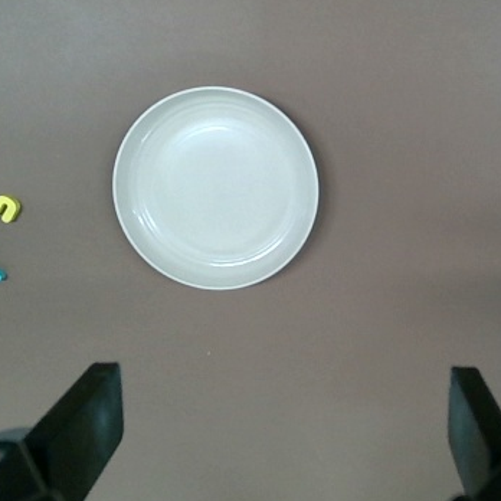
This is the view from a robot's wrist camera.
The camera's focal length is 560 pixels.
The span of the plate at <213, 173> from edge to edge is 0.197 m.
